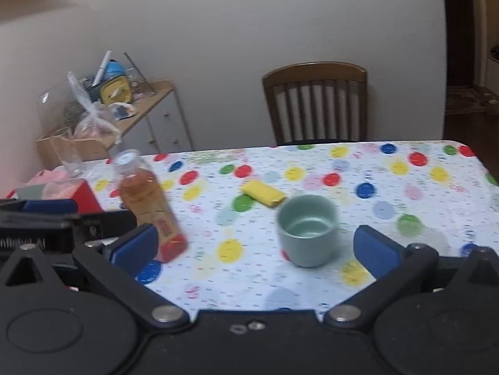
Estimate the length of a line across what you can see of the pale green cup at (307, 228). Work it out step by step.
True span ≈ 10.5 cm
Edges: (307, 194), (307, 267)
Apparent span = 267 − 194 = 73 px
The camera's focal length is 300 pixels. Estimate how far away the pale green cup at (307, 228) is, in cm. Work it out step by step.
Depth = focal length × true span / apparent span = 300 × 10.5 / 73 = 43.2 cm
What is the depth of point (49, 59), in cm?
98.5
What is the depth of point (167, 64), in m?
1.34
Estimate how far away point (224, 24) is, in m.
1.22
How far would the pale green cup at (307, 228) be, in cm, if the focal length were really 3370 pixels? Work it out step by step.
Depth = focal length × true span / apparent span = 3370 × 10.5 / 73 = 484.7 cm
